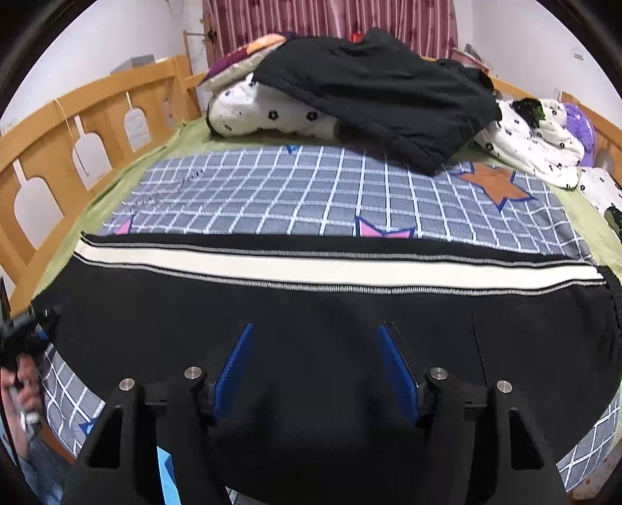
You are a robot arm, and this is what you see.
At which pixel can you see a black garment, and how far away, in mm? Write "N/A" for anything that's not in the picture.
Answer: [380, 89], 354 mm
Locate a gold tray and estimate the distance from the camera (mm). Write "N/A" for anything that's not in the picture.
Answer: N/A
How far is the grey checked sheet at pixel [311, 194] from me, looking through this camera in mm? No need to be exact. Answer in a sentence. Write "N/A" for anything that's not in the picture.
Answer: It's roughly 362 mm from the lens.
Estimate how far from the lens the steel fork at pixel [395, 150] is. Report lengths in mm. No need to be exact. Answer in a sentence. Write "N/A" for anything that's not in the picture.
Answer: N/A
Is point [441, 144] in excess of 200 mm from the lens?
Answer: yes
